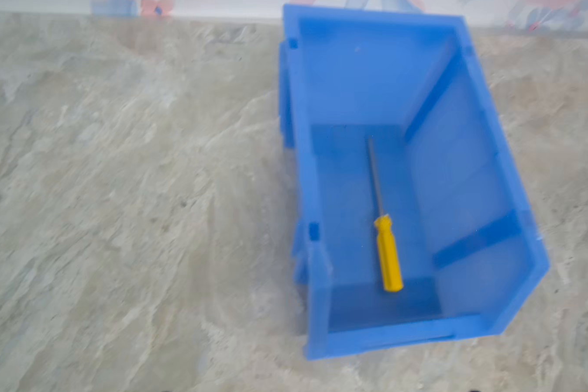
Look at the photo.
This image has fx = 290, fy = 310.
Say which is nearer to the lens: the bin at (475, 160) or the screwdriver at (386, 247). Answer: the bin
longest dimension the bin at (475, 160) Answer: 0.245 m
